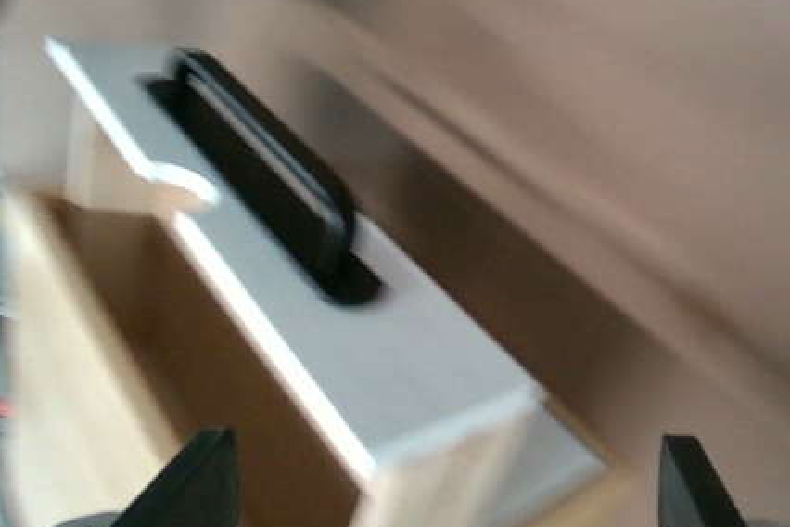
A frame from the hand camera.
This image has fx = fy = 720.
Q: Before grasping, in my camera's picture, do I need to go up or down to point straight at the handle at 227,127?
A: up
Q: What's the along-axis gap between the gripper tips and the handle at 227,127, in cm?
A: 19.0 cm
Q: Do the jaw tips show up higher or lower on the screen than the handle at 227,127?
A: lower
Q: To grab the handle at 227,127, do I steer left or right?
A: left
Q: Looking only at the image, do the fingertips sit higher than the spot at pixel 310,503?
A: yes
